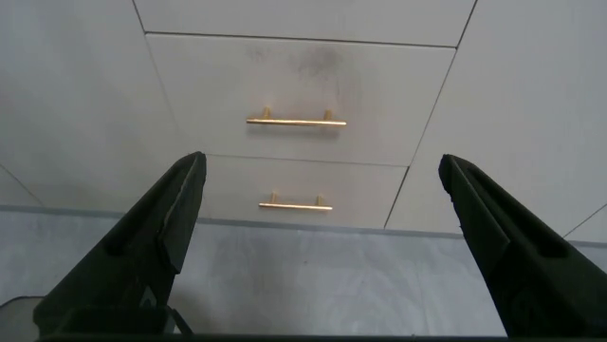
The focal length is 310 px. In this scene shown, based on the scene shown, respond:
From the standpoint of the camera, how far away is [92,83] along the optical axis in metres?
0.45

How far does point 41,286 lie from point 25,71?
1.574 feet

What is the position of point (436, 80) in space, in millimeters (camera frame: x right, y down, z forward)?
(183, -122, 419)

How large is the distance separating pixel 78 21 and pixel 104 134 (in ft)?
0.67

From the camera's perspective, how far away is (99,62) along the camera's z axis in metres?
0.42

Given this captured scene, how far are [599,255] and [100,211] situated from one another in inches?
47.35

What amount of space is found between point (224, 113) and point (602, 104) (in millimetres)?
555

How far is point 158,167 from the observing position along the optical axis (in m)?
0.59

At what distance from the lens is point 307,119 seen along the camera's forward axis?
0.48 m

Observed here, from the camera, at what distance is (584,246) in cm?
75.0

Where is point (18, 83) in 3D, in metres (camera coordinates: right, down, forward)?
(-0.416, -0.127, 0.451)

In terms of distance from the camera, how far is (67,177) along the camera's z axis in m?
0.62

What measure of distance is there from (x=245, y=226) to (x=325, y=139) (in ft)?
1.12

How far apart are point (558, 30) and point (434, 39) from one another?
0.14 m

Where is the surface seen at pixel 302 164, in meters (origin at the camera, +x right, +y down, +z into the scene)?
(0.000, -0.009, 0.564)

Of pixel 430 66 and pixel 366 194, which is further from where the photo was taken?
pixel 366 194

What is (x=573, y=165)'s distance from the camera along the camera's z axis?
549 millimetres

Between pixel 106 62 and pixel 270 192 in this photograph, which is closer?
pixel 106 62

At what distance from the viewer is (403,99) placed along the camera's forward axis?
446mm

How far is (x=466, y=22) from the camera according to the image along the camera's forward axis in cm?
36.0

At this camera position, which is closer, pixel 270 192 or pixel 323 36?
pixel 323 36
